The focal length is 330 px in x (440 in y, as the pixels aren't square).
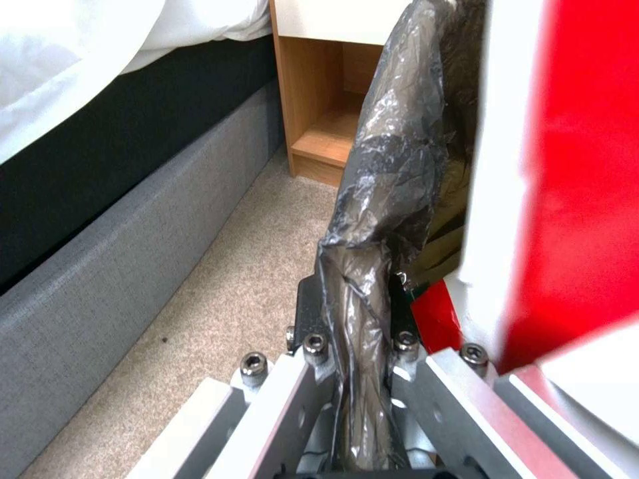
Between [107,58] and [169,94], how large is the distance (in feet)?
0.455

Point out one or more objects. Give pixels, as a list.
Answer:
- black bag [389,159]

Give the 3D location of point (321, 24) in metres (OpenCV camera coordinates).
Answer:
(0.006, -0.285, 0.569)

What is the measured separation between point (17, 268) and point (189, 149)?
0.798ft

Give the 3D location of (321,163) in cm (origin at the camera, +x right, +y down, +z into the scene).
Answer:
(0.6, -13.0, 72.3)

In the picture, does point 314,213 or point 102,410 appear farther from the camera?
point 314,213

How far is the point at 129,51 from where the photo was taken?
337 mm

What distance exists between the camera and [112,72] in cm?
33.4

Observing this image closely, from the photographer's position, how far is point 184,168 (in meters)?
0.492

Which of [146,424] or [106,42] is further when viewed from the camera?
[146,424]

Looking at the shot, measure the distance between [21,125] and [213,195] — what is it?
30.5 centimetres

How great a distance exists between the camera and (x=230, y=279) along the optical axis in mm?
580

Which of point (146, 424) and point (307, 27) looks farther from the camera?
point (307, 27)

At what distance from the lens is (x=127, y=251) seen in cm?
42.4

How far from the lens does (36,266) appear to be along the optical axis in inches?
13.87

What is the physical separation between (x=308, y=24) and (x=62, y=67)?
0.398 m

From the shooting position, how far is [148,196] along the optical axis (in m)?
0.442

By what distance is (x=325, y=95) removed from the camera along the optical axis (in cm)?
79.6
